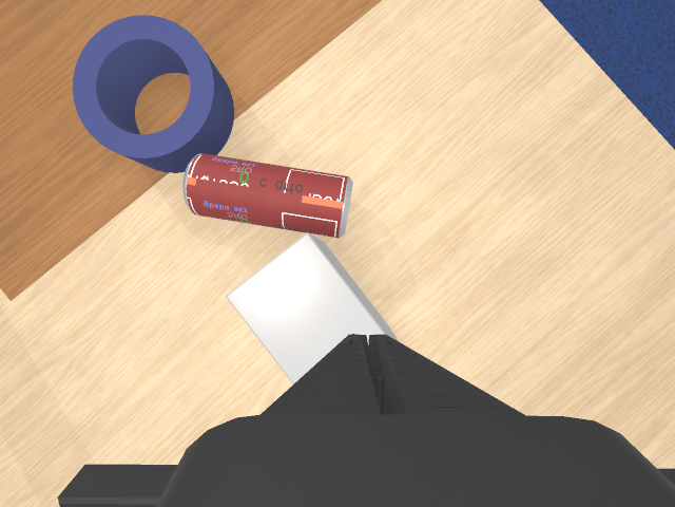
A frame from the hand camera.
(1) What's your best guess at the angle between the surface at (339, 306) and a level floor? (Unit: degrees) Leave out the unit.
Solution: 0
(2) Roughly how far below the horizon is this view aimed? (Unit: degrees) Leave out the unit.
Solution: 89
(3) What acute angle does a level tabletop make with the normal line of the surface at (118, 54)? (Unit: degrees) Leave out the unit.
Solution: 1
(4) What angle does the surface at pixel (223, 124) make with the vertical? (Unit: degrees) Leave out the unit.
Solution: 0
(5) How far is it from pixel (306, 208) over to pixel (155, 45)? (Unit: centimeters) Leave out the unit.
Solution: 18
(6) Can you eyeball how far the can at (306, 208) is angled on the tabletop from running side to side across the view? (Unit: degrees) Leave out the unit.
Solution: 9
